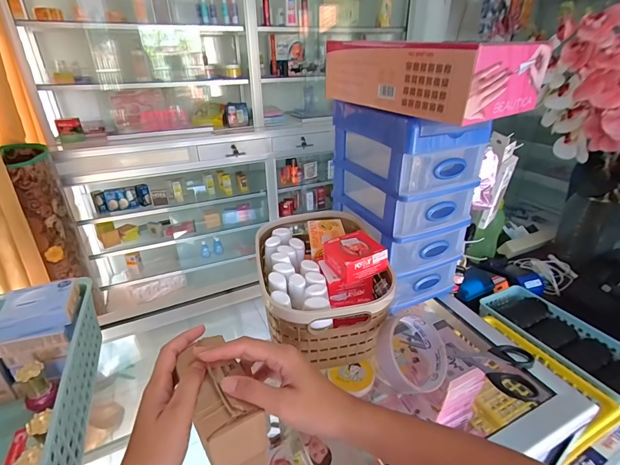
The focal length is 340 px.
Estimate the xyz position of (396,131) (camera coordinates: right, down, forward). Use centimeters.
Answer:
(10.0, -11.6, 39.0)

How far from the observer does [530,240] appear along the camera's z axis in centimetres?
103.7

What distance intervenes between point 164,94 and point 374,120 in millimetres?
1718

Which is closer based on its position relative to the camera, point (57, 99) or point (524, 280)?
point (524, 280)

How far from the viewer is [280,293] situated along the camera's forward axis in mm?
376

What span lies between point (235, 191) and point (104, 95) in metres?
0.777

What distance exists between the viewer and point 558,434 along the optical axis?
0.370 meters

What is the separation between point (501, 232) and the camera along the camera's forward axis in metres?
0.998

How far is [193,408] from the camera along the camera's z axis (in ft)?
0.928

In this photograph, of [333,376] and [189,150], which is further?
[189,150]

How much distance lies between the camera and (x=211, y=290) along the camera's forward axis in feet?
6.323

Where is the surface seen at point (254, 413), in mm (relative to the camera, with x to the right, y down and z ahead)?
(-46, 150, 283)

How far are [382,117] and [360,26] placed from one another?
1911 millimetres

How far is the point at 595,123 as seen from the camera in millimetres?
829

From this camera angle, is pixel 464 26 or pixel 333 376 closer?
pixel 333 376

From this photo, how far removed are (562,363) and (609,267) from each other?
0.386 m

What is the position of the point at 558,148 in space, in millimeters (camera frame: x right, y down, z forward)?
(700, -237, 956)

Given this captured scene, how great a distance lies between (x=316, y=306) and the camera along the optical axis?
0.365 m

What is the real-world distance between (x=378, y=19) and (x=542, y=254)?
161.0 cm

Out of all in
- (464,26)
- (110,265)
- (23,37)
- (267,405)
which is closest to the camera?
(267,405)

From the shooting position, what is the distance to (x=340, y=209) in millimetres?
552

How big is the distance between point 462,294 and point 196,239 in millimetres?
1419

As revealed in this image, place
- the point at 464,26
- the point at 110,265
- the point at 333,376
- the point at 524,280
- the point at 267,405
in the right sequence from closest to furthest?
the point at 267,405 → the point at 333,376 → the point at 524,280 → the point at 110,265 → the point at 464,26
